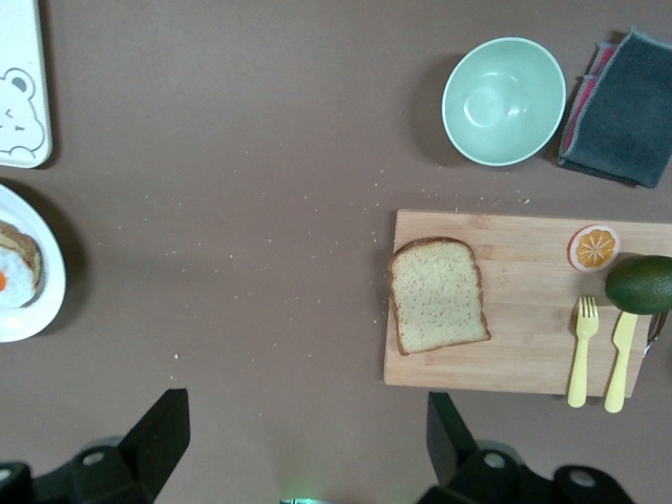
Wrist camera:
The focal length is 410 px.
With the picture turned half a revolution, where would the gripper lie relative to the avocado, right or left?

Right.

Relative to the avocado, which way, right or left in the camera view, is the gripper's sideways misalignment?

Left.

Someone directly in front of the camera, looking back at it, wants to face the cutting board at [532, 288]. Should they turn left or right?

Left.

